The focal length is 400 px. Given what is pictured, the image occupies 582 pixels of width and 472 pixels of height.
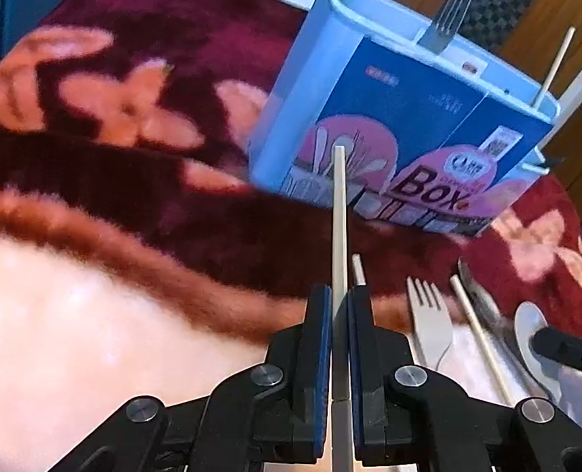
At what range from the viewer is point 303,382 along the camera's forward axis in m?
0.081

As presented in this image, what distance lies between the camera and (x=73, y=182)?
7.08 inches

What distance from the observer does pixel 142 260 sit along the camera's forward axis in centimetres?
17.1

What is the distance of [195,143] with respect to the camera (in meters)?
0.247

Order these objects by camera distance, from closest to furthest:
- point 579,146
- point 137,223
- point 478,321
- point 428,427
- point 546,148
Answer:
1. point 428,427
2. point 137,223
3. point 478,321
4. point 579,146
5. point 546,148

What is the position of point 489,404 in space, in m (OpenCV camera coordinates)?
(0.040, 0.037, 0.073)

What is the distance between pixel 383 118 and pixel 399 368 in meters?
0.133

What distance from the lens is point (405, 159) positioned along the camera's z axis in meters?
0.204

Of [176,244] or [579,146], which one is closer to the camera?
[176,244]

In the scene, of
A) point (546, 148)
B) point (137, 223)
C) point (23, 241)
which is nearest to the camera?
point (23, 241)

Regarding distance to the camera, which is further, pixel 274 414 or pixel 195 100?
pixel 195 100

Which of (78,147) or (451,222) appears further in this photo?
(451,222)

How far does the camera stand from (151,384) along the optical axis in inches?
5.59

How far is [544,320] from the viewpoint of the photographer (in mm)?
228

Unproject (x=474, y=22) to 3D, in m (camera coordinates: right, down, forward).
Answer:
(0.660, -0.776, 1.218)

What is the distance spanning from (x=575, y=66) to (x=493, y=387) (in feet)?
5.017

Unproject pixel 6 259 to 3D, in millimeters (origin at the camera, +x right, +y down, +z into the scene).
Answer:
(-123, 14, 143)

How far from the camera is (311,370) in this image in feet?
0.279

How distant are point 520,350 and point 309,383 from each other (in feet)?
0.598

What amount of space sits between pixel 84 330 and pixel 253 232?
0.320ft

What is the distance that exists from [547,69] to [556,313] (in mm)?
1403

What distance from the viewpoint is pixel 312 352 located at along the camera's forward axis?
0.091 m

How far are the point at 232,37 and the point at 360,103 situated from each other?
8.18 inches
